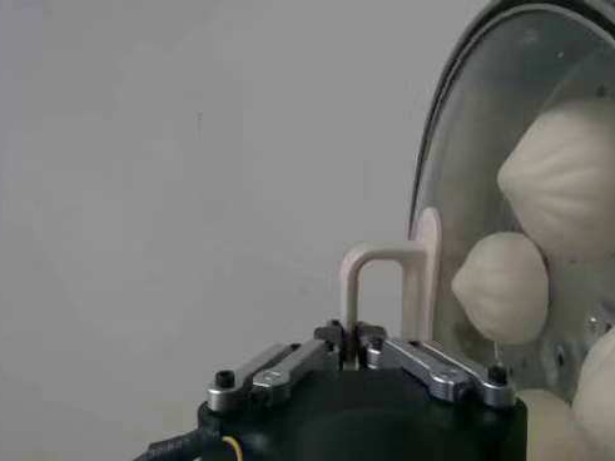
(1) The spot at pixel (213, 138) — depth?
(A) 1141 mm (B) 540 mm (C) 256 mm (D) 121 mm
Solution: B
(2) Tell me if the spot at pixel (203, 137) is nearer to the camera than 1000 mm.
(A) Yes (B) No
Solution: A
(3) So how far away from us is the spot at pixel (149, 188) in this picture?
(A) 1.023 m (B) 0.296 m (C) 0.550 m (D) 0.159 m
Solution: C
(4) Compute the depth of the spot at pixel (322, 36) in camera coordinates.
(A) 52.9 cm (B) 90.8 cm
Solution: A
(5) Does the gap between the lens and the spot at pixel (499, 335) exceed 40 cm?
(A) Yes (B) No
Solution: B
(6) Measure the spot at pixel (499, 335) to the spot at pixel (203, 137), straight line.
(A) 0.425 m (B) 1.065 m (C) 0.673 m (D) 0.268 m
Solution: A
